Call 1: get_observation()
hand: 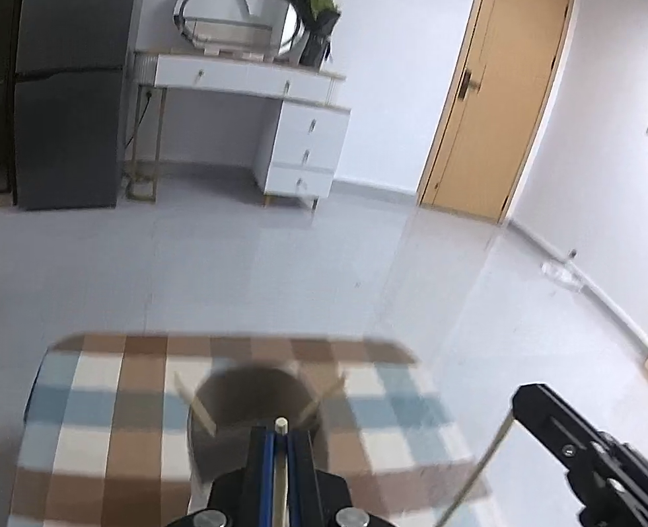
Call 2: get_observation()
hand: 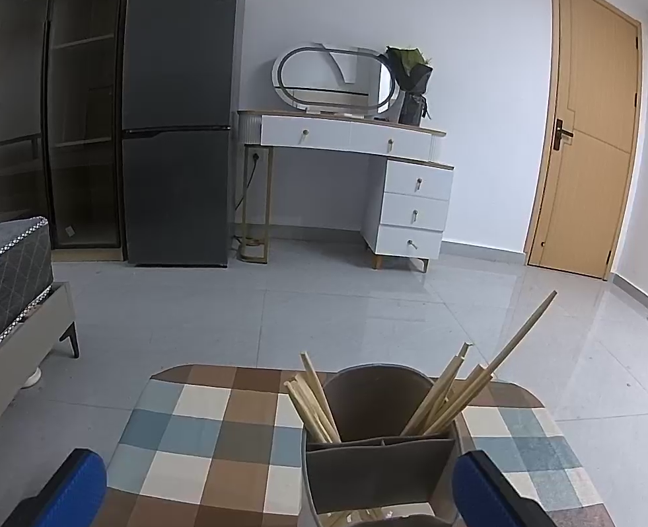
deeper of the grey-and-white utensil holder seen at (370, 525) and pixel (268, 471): pixel (268, 471)
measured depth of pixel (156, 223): 6 ft
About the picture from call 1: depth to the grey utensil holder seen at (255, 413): 1 ft
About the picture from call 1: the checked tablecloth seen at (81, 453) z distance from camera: 1 ft
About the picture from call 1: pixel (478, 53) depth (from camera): 8 ft
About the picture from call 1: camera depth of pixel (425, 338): 4 ft
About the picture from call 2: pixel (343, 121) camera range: 6 ft
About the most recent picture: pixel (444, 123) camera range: 7 ft
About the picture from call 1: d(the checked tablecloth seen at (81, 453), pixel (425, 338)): 4 ft
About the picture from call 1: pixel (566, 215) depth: 9 ft
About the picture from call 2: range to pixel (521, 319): 6 ft
